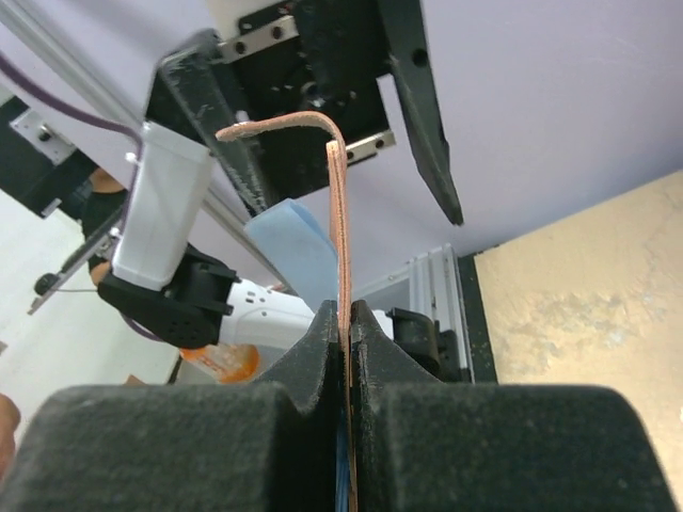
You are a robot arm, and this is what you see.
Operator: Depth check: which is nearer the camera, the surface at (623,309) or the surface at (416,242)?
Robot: The surface at (623,309) sits closer.
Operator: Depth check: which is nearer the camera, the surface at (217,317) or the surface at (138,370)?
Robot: The surface at (217,317) sits closer.
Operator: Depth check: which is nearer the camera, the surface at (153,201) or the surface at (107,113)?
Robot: The surface at (153,201) sits closer.
